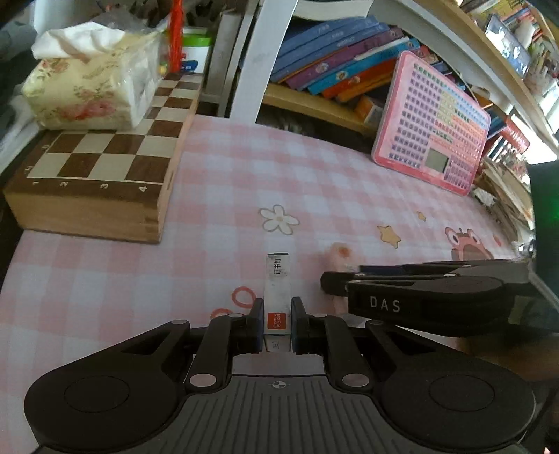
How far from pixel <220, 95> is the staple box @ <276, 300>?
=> 363 millimeters
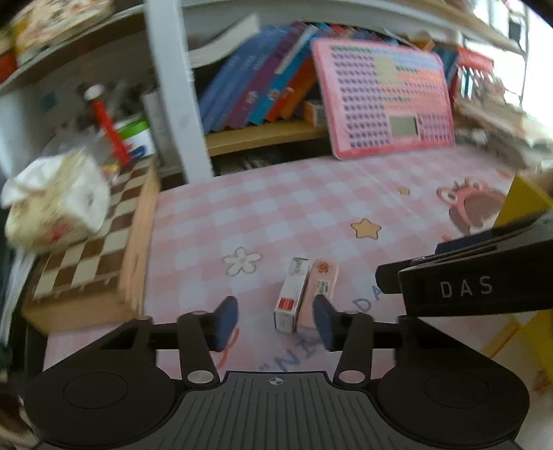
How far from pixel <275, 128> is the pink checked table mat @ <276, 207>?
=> 189 millimeters
